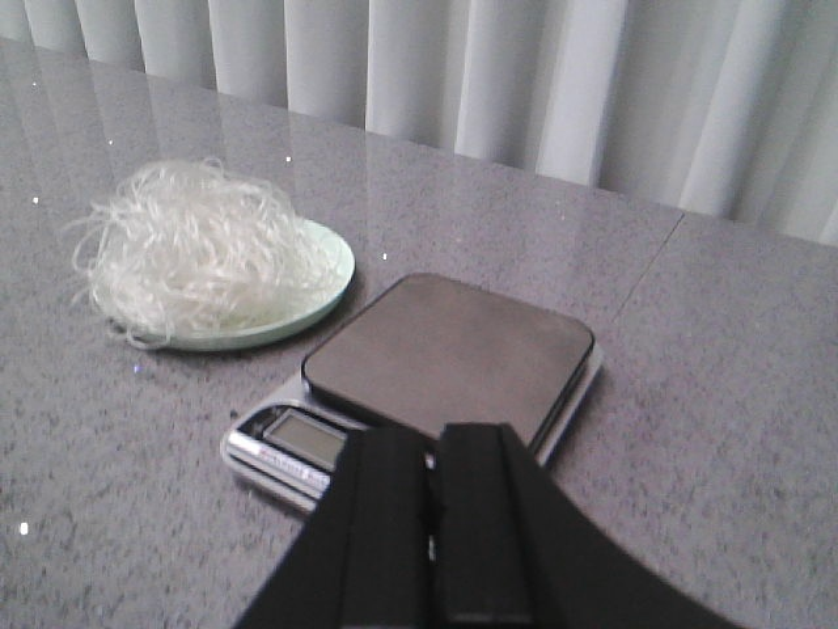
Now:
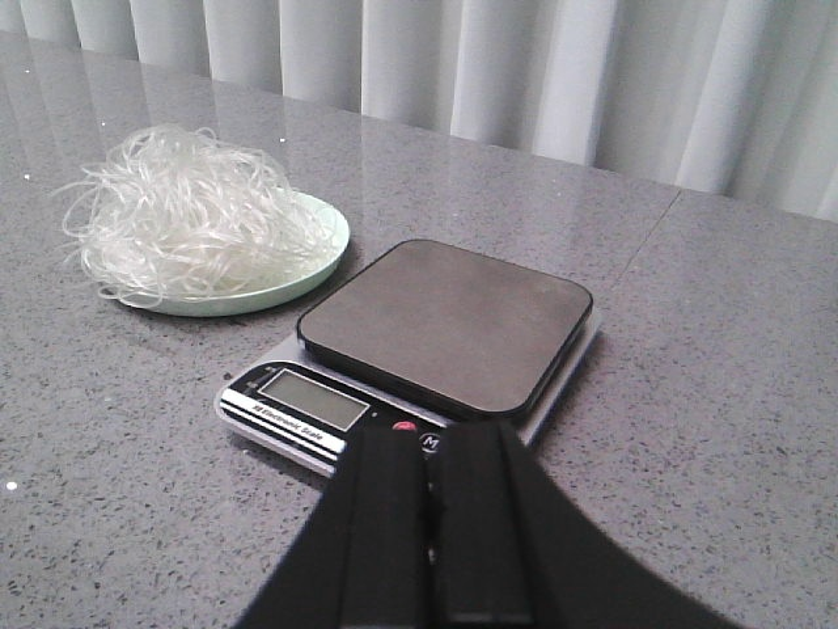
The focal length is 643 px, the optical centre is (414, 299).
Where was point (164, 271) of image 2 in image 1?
[172, 309]
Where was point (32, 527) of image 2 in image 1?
[44, 572]
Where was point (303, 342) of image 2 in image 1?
[307, 384]
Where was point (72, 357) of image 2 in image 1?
[82, 393]
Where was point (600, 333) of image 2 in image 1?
[602, 368]
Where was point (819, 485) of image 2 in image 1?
[815, 530]
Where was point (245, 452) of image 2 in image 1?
[251, 495]
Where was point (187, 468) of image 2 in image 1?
[195, 511]
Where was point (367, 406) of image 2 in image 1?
hidden
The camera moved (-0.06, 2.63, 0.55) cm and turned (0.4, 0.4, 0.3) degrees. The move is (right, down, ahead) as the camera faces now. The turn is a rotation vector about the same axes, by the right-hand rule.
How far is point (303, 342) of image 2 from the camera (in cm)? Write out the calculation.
Same point in image 1: (307, 384)
Lens distortion: small
With the camera's turn undone = (307, 384) rotated by (-0.4, -0.4, -0.3) degrees = (303, 389)
Parallax in y = 389 - 342 = 47 px
Pixels from centre = 389 - 299 = 90 px
Depth = (focal length × move down - pixels from centre × move ahead) / parallax = (643 × 2.63 - 90 × 0.55) / 47 = (1691.09 - 49.5) / 47 = 1641.59 / 47 = 34.9 cm
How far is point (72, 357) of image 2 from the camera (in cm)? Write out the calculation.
Same point in image 1: (82, 393)
Lens distortion: small
With the camera's turn undone = (82, 393) rotated by (-0.4, -0.4, -0.3) degrees = (76, 400)
Parallax in y = 400 - 357 = 43 px
Pixels from centre = 400 - 299 = 101 px
Depth = (focal length × move down - pixels from centre × move ahead) / parallax = (643 × 2.63 - 101 × 0.55) / 43 = (1691.09 - 55.55) / 43 = 1635.54 / 43 = 38.0 cm
